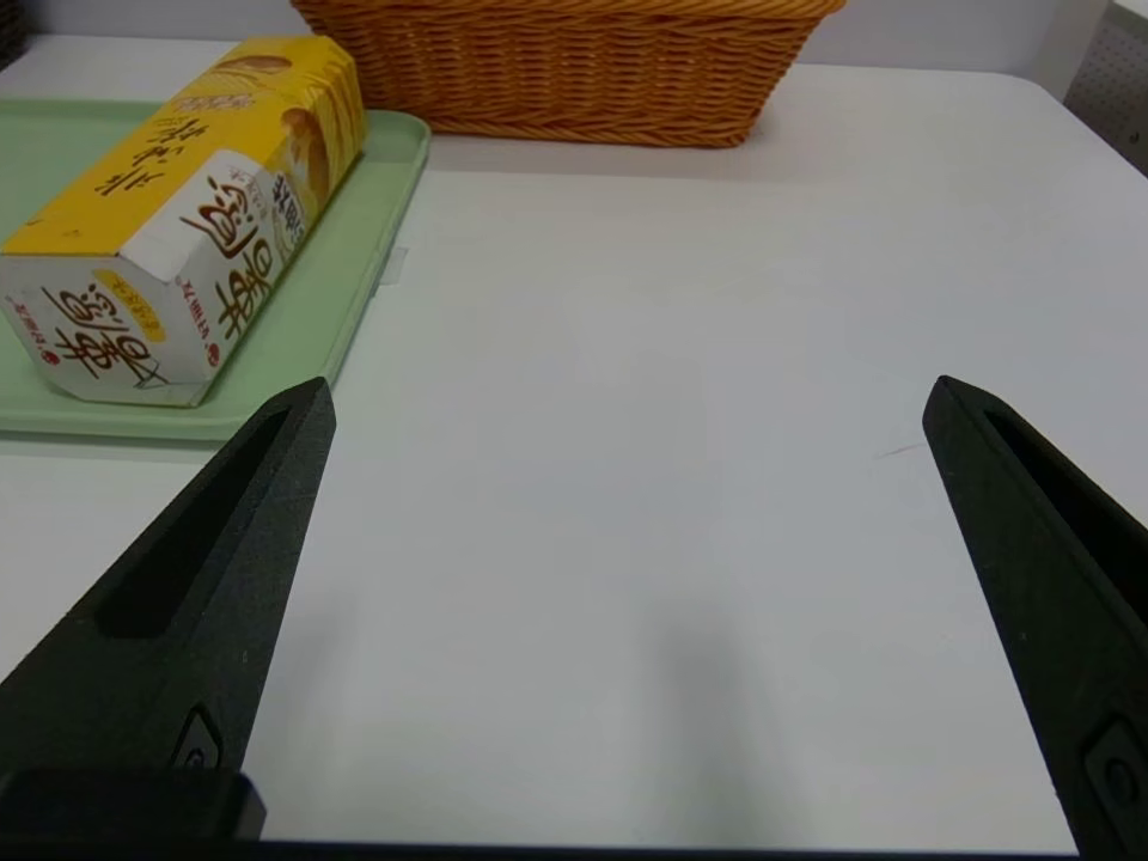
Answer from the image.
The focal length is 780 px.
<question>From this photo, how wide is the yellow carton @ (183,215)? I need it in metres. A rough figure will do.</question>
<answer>0.08</answer>
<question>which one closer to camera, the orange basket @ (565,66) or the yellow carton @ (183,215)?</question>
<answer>yellow carton</answer>
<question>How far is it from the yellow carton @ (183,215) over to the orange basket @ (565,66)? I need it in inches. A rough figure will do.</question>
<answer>9</answer>
